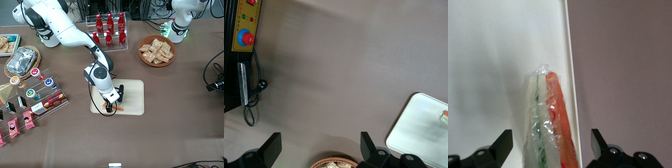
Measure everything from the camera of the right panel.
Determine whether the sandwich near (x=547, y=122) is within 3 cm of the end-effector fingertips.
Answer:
Yes.
